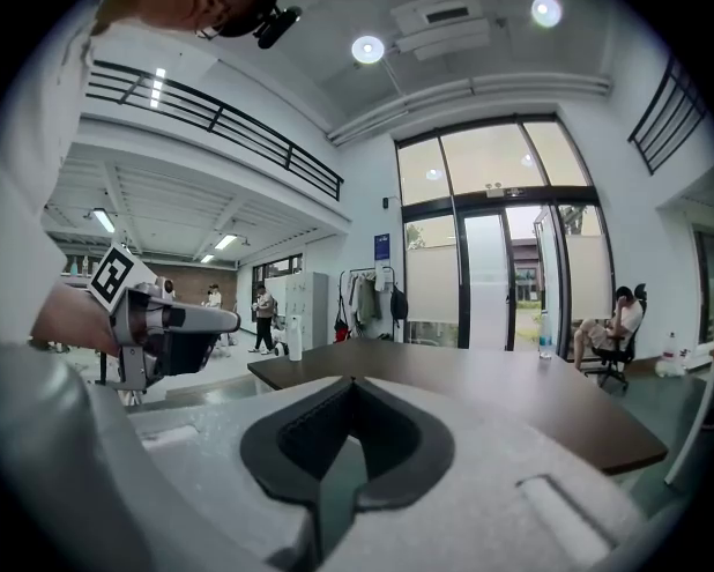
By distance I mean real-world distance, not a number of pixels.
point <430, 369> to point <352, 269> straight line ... 2.59 m
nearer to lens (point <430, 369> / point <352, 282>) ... point <430, 369>
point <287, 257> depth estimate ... 4.72 m
